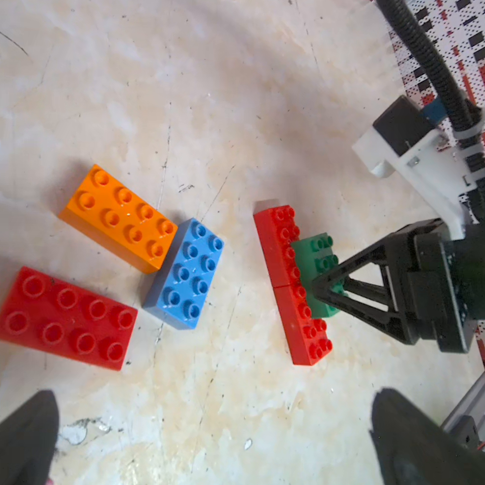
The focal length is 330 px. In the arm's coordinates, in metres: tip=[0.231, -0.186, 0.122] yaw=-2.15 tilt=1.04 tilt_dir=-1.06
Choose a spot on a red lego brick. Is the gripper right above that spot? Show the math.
Red lego brick: at (56, 318)
Spot straight below the gripper: (87, 390)
Gap right in the image ≈ -0.027 m
Gap up in the image ≈ 0.032 m
Image right, in the arm's axes = (cos(yaw), sin(yaw)) = (cos(-2.15), sin(-2.15)) = (-0.547, -0.837)
Image up, in the arm's axes = (-sin(yaw), cos(yaw)) = (0.837, -0.547)
Move = gap right × image right + gap up × image up = -0.027 × (-0.547, -0.837) + 0.032 × (0.837, -0.547) = (0.042, 0.005) m
New position = tip + move = (0.231, -0.186) + (0.042, 0.005) = (0.273, -0.181) m
Distance to move = √(0.042² + 0.005²) = 0.042 m
Lined up (within 0.02 m)? 0.042 ≥ 0.02, so no
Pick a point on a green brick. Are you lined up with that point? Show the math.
Green brick: at (316, 258)
Spot straight below the gripper: (87, 390)
Gap right in the image ≈ 0.165 m
Gap up in the image ≈ 0.090 m
Image right, in the arm's axes = (cos(yaw), sin(yaw)) = (cos(-2.15), sin(-2.15)) = (-0.547, -0.837)
Image up, in the arm's axes = (-sin(yaw), cos(yaw)) = (0.837, -0.547)
Move = gap right × image right + gap up × image up = 0.165 × (-0.547, -0.837) + 0.090 × (0.837, -0.547) = (-0.015, -0.187) m
New position = tip + move = (0.231, -0.186) + (-0.015, -0.187) = (0.216, -0.373) m
Distance to move = √((-0.015)² + (-0.187)²) = 0.188 m
Lined up (within 0.02 m)? 0.188 ≥ 0.02, so no
